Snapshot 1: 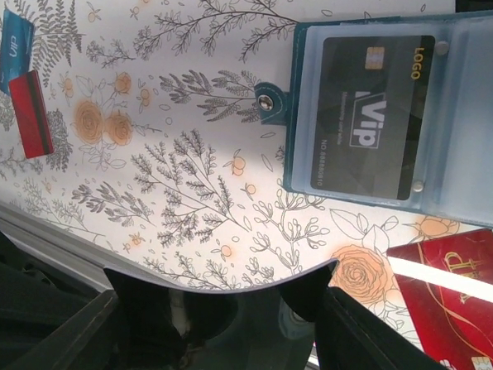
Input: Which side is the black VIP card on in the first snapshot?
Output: right
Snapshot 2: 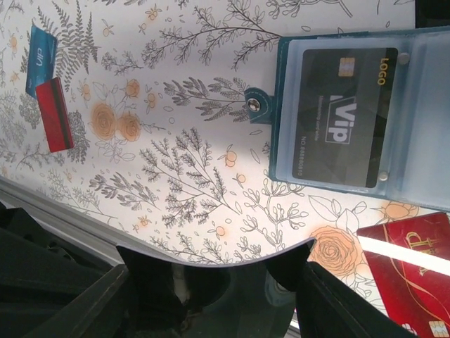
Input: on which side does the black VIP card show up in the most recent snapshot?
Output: right
